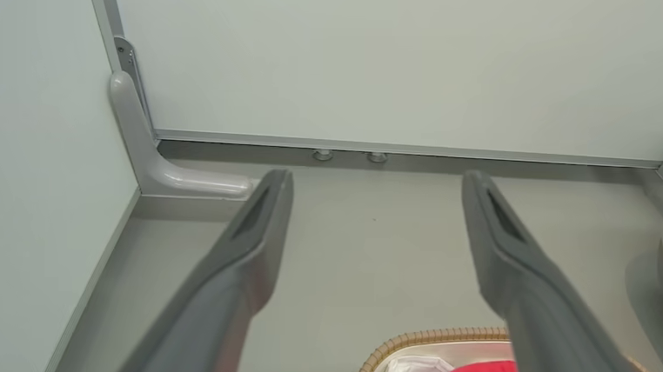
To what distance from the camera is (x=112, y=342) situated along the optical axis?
543mm

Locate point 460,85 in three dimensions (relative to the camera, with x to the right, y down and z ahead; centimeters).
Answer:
(20.8, -16.1, 65.3)

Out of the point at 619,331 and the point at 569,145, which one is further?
the point at 569,145

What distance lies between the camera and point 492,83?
650 millimetres

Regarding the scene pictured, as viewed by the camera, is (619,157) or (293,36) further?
(619,157)

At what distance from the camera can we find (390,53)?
0.62 meters

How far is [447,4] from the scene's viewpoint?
0.57 metres

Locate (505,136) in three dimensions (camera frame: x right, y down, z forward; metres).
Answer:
(0.311, -0.089, 0.721)

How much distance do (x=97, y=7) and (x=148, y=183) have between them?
9.41 inches

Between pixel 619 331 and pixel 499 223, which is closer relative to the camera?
pixel 499 223

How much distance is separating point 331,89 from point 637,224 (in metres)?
0.62

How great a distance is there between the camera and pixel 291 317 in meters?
0.58

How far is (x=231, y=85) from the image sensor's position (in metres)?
0.66

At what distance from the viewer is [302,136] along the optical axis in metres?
0.72

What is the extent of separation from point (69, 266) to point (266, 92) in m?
0.35

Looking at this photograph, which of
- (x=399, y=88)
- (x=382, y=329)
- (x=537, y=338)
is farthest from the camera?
(x=399, y=88)

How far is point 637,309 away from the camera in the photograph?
1.993 ft

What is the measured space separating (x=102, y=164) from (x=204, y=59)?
0.21 m

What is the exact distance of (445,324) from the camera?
0.58 metres

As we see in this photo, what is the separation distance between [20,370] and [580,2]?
782mm

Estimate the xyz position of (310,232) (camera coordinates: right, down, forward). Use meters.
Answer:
(-0.031, 0.074, 0.686)

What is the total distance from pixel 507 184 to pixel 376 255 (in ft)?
1.06

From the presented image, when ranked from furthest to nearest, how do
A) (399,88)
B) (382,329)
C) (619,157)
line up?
1. (619,157)
2. (399,88)
3. (382,329)
